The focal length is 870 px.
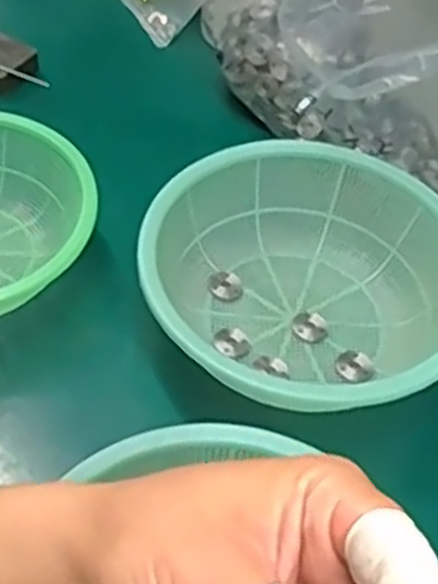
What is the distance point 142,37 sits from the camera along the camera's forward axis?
728 millimetres

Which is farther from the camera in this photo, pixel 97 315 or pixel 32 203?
pixel 32 203

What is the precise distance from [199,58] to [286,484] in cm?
51.3

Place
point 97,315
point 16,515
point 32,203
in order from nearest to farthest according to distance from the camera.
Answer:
point 16,515 → point 97,315 → point 32,203

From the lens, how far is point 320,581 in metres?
0.255

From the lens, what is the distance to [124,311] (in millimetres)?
538

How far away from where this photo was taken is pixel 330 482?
0.259 meters

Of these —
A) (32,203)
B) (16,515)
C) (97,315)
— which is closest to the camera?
(16,515)

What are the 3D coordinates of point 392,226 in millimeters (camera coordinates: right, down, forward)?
(108, -42, 559)

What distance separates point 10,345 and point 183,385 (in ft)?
0.361

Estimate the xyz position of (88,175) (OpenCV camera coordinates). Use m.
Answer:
(-0.080, -0.072, 0.527)

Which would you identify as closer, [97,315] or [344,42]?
[97,315]

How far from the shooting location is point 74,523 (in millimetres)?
272

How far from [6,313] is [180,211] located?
126mm

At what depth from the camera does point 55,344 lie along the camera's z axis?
52.6 cm

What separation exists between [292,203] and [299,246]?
2.9 centimetres

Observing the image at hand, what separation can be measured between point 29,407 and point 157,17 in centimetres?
37.3

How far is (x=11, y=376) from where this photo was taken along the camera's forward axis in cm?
52.4

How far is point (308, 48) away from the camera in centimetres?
63.5

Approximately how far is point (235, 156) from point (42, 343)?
16.7 centimetres

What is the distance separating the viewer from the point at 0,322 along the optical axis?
517 mm

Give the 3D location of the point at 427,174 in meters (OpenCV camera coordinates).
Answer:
(0.144, -0.083, 0.621)
